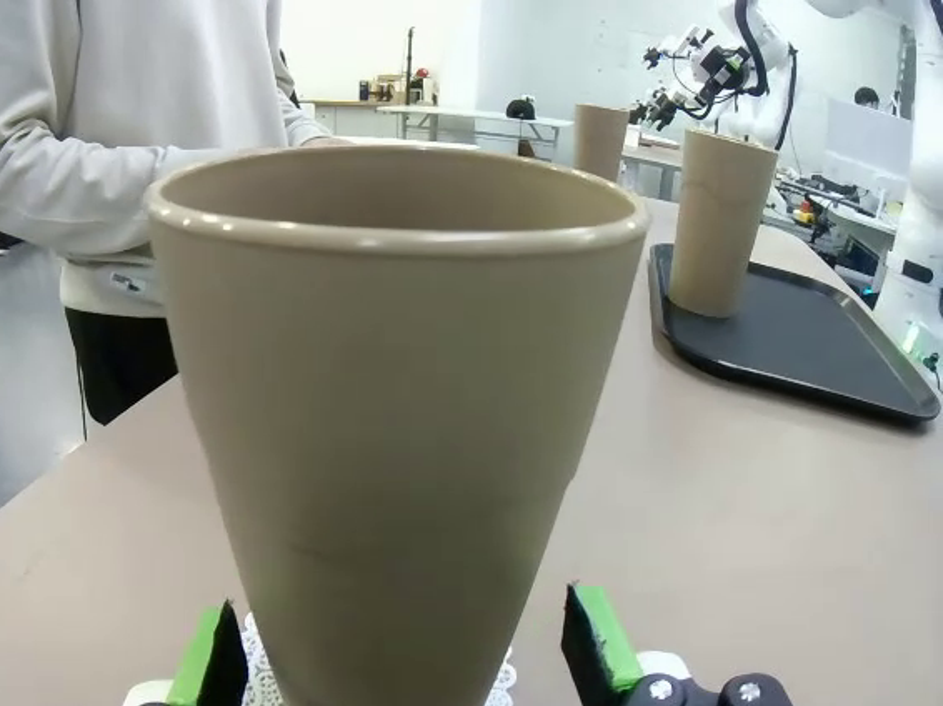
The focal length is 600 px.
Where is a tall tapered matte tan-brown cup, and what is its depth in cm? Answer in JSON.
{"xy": [397, 315], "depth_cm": 7.1}
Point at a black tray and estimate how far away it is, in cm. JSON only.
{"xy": [800, 337], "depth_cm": 47.5}
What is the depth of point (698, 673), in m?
0.19
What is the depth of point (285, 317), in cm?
7.3
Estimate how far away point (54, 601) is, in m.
0.20
